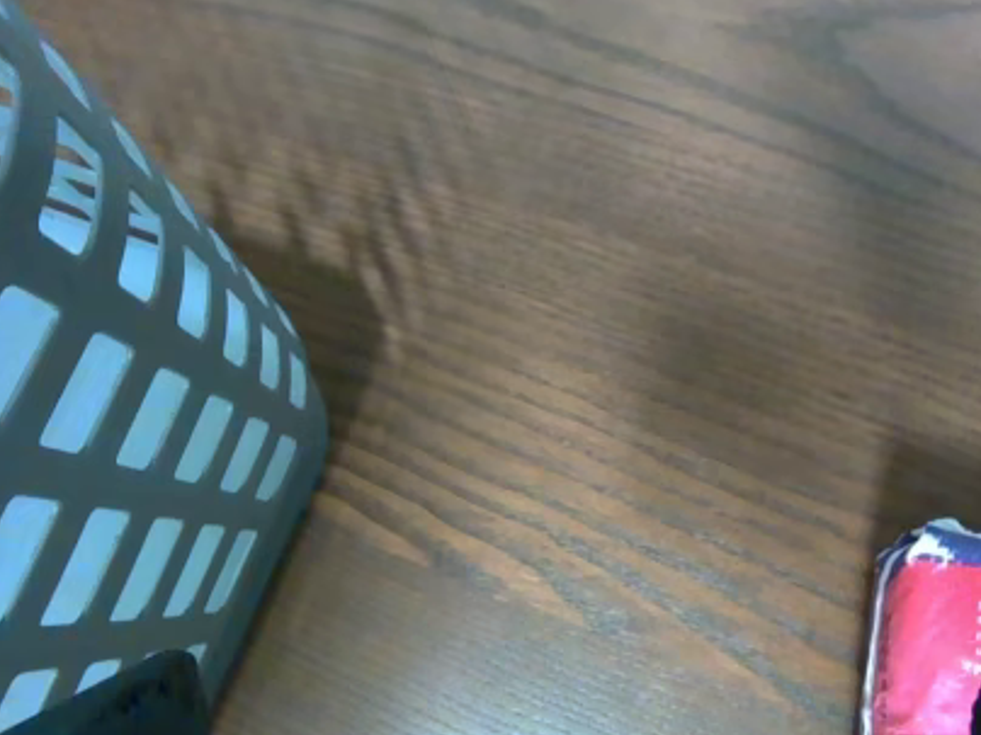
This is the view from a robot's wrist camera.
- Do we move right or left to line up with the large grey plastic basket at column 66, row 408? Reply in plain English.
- To line up with the large grey plastic basket at column 66, row 408, the gripper must shift left.
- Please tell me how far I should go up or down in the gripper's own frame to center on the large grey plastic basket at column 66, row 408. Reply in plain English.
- In the wrist view, the vertical jog that puts the tool tip in line with the large grey plastic basket at column 66, row 408 is 0.008 m up.
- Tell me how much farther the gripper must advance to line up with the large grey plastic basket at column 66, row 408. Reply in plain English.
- Measured along the approach axis, the fingertips are short of the large grey plastic basket at column 66, row 408 by 0.065 m.
